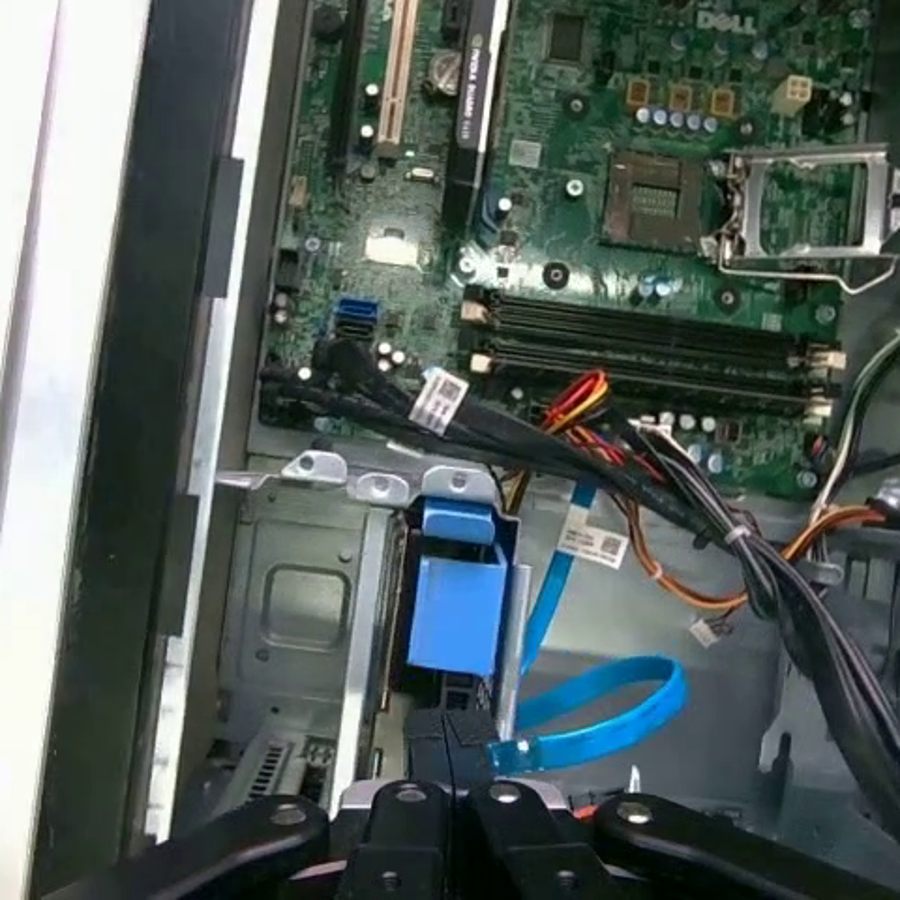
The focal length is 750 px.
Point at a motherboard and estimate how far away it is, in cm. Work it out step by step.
Position in the image: (520, 195)
Edges: (286, 177), (822, 249)
Apparent size = sqrt((822 - 286)^2 + (249 - 177)^2) = 541 px
Physical size ≈ 22.4 cm
Distance = focal length * physical size / apparent size = 750 * 22.4 / 541 = 31.1 cm
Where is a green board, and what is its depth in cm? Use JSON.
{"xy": [366, 235], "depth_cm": 31.8}
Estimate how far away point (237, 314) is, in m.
0.168
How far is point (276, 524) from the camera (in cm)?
32.9
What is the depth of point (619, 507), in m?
0.283
